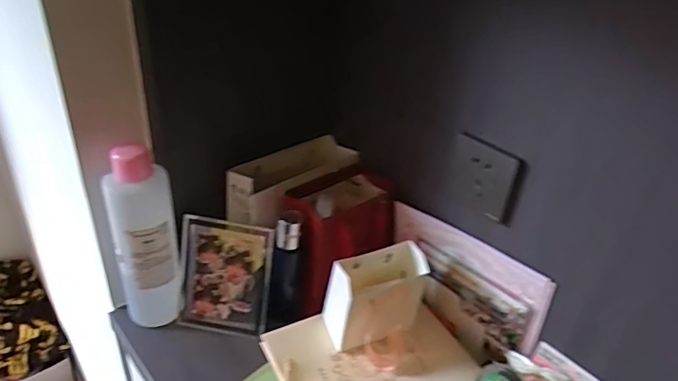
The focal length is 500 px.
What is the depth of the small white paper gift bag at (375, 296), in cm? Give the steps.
Opposite edges: (322, 308), (430, 272)
True span ≈ 14.8 cm
Span in the image = sqrt((430 - 322)^2 + (308 - 272)^2) = 114 px
Depth = focal length * true span / span in the image = 500 * 14.8 / 114 = 64.9 cm
